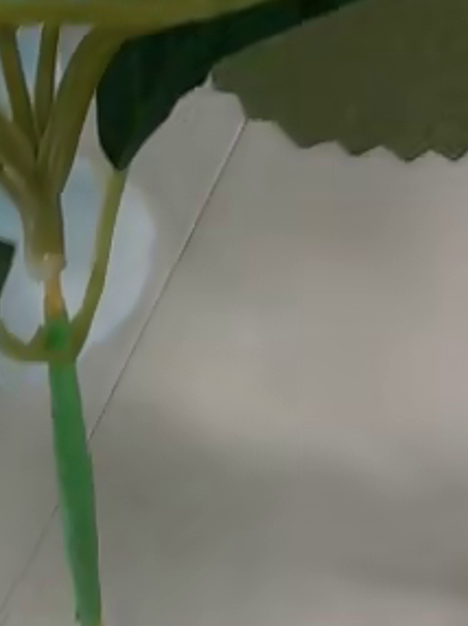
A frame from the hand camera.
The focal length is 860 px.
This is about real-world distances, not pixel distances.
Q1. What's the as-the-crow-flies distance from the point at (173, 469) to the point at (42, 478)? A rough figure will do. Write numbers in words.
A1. One inch.

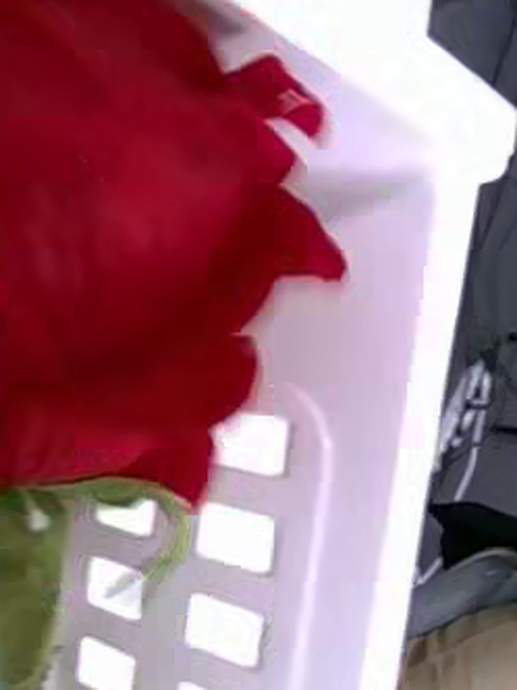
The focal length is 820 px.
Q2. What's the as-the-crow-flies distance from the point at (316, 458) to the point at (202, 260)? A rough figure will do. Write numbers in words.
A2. Four inches.

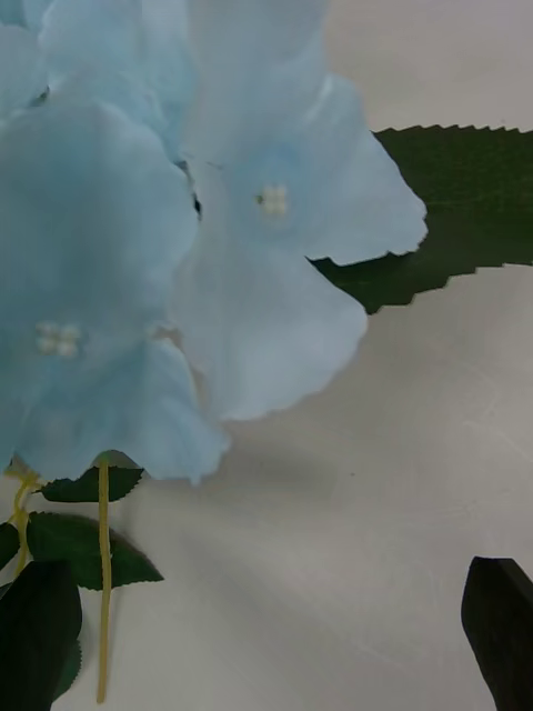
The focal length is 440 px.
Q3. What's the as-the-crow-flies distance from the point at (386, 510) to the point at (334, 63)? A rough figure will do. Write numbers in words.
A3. Six inches.

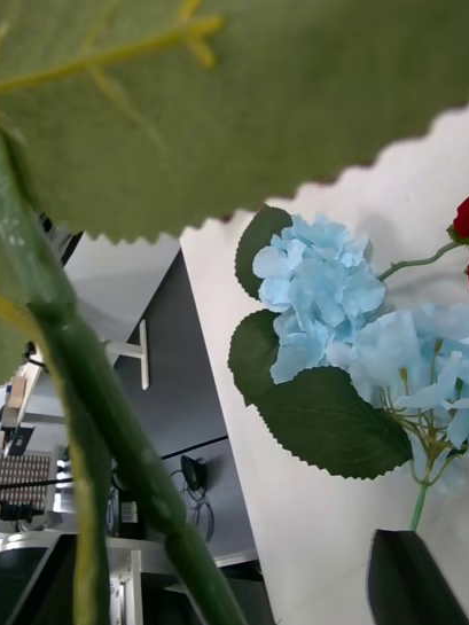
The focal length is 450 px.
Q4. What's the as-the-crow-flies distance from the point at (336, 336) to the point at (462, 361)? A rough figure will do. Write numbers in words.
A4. Six inches.

